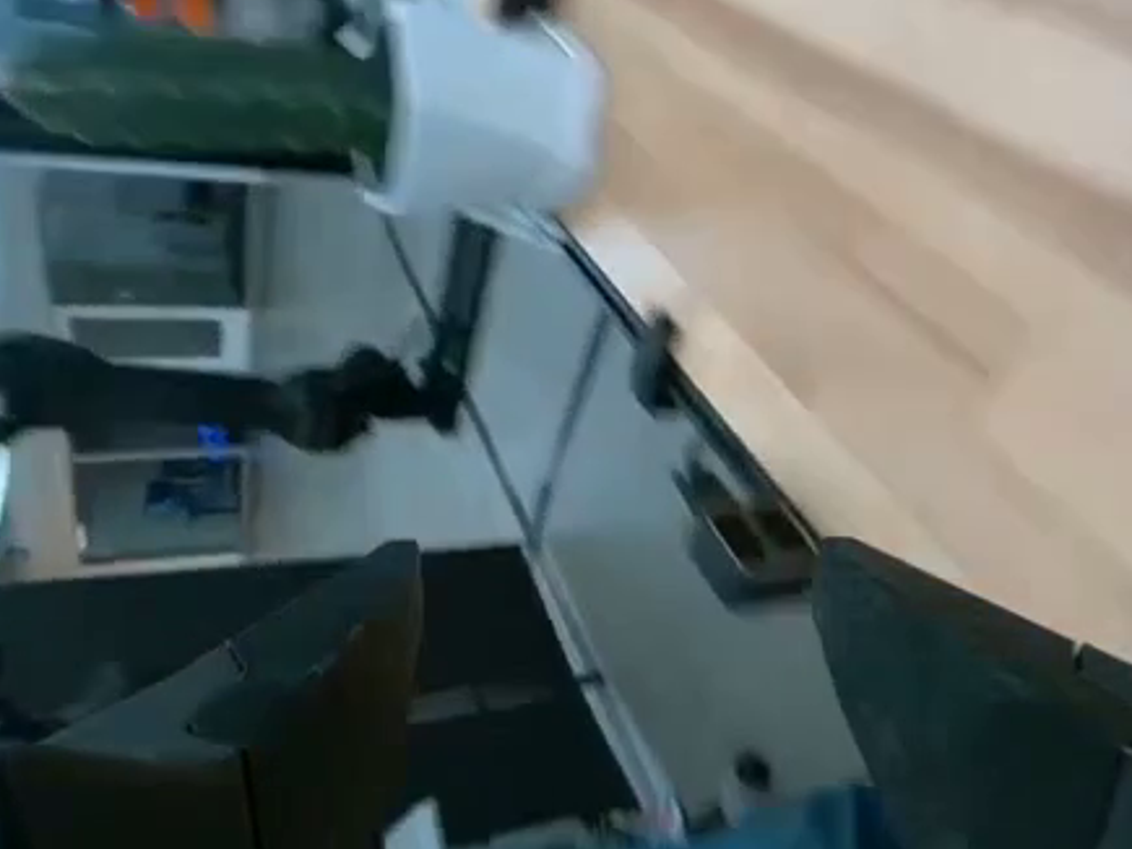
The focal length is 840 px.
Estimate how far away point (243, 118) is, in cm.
51.1
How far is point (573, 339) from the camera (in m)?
2.37
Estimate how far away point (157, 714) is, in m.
0.06
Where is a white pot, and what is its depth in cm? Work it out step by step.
Pixel: (467, 97)
Edge pixels: (473, 208), (501, 23)
Apparent span = √((501 - 473)² + (208 - 23)²) = 187 px
Physical span ≈ 11.6 cm
Depth = focal length × physical span / apparent span = 840 × 11.6 / 187 = 52.1 cm
